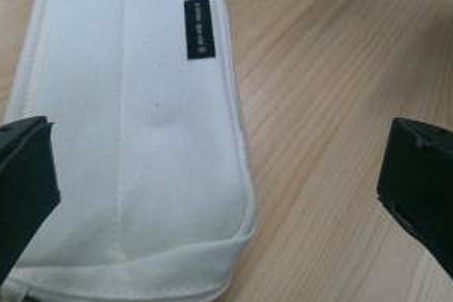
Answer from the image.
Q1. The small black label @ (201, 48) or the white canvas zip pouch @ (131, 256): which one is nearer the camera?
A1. the white canvas zip pouch

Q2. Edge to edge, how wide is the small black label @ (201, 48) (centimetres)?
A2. around 1.2 cm

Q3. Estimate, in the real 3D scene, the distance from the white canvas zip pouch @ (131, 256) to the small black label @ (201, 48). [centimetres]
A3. around 9.2 cm

